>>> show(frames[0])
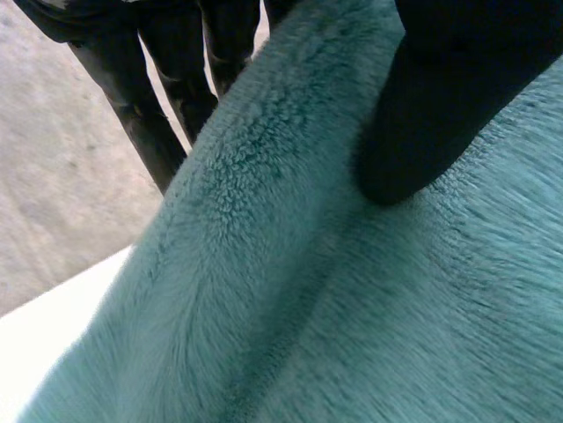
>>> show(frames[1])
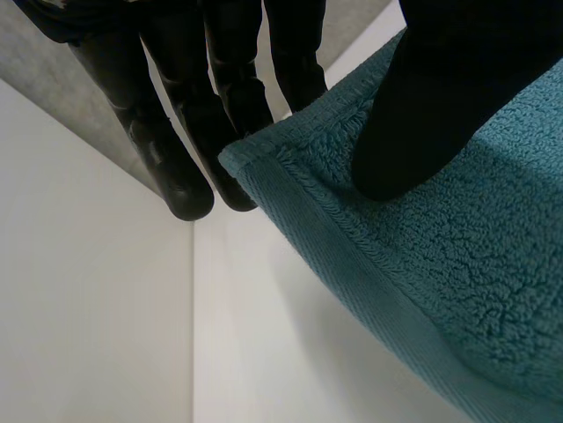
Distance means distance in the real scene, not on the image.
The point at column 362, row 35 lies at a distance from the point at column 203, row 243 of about 43 cm.
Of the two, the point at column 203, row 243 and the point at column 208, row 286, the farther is the point at column 203, row 243.
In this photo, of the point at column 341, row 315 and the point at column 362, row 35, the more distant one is the point at column 362, row 35.
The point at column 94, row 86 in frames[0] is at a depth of 54 cm.
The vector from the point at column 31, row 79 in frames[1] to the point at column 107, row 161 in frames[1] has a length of 15 cm.
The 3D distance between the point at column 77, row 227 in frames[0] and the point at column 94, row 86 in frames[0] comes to 22 cm.
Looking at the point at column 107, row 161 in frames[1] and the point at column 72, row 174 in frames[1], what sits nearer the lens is the point at column 72, row 174 in frames[1].
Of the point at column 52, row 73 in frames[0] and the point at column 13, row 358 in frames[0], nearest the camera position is the point at column 13, row 358 in frames[0].
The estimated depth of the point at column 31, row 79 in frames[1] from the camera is 51 cm.
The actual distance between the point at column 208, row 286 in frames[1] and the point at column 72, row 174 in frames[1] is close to 24 cm.
